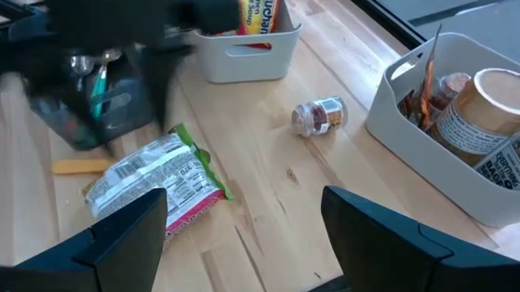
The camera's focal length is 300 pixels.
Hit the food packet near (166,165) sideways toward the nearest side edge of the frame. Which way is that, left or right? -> Left.
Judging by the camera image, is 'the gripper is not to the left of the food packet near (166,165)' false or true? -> True.
